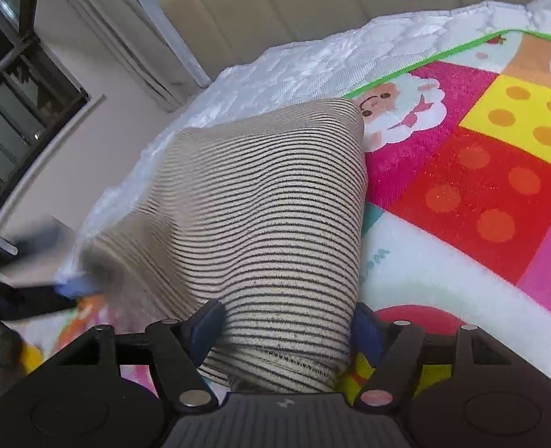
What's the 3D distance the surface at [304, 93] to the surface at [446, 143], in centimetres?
Roughly 23.7 cm in a straight line.

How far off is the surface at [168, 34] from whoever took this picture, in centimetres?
Roughly 122.5 cm.

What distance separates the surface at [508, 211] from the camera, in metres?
I'd say 0.135 m.

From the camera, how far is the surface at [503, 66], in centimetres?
I'd estimate 20.0 cm.

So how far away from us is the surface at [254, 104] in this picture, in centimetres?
That's 45.2 cm.

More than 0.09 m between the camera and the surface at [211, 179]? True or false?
true

